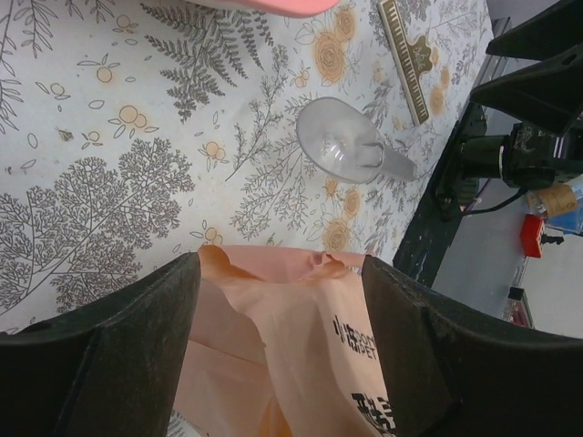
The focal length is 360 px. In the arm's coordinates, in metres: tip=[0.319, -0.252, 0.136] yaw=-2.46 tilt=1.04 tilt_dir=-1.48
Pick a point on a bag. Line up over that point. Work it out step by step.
Bag: at (282, 360)
Going straight down, the gripper lands at: (160, 238)
Offset right in the image ≈ -0.011 m (measured in the arm's xy plane; from this camera angle, the point appears right of the landing spot)
Offset up in the image ≈ -0.034 m
Image right, in the arm's axes = (cos(yaw), sin(yaw)) = (cos(-2.46), sin(-2.46)) = (-0.777, -0.630)
Image up, in the arm's axes = (-sin(yaw), cos(yaw)) = (0.630, -0.777)
Move = offset right × image right + offset up × image up = -0.011 × (-0.777, -0.630) + (-0.034) × (0.630, -0.777) = (-0.013, 0.033) m
New position = tip + move = (0.319, -0.252) + (-0.013, 0.033) = (0.306, -0.219) m
Length of the move = √((-0.013)² + 0.033²) = 0.035 m
Lined up before moving (within 0.02 m)? 0.035 ≥ 0.02, so no
